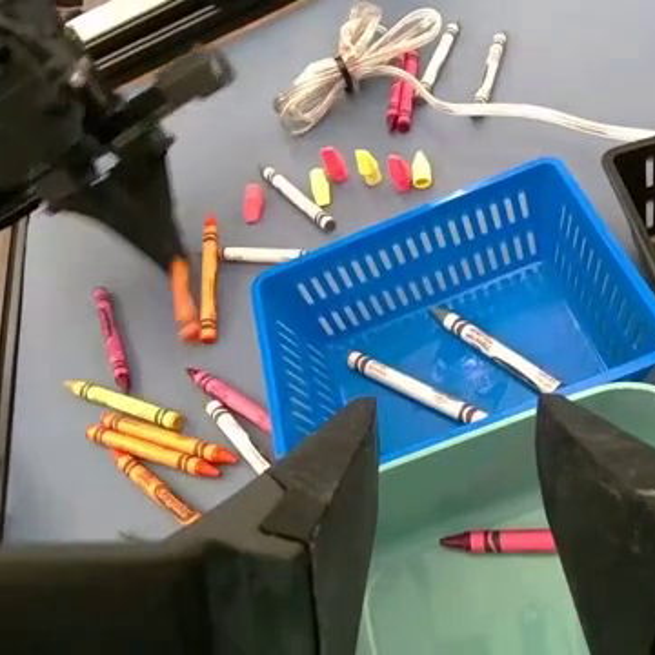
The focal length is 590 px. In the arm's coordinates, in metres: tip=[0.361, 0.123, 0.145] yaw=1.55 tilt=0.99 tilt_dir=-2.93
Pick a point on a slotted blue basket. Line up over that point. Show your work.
Slotted blue basket: pixel (368, 273)
Going straight down, the gripper lands at: (552, 578)
Offset right in the image: about -0.066 m
Offset up in the image: about 0.134 m
Image right, in the arm's axes = (cos(yaw), sin(yaw)) = (cos(1.55), sin(1.55)) = (0.021, 1.000)
Image up, in the arm's axes = (-sin(yaw), cos(yaw)) = (-1.000, 0.021)
Move = offset right * image right + offset up * image up = -0.066 * (0.021, 1.000) + 0.134 * (-1.000, 0.021) = (-0.135, -0.063) m
Goal = tip + move = (0.361, 0.123) + (-0.135, -0.063) = (0.226, 0.060) m
Distance to move = sqrt((-0.135)^2 + (-0.063)^2) = 0.149 m
Lined up already (within 0.02 m)? 0.149 >= 0.02, so no
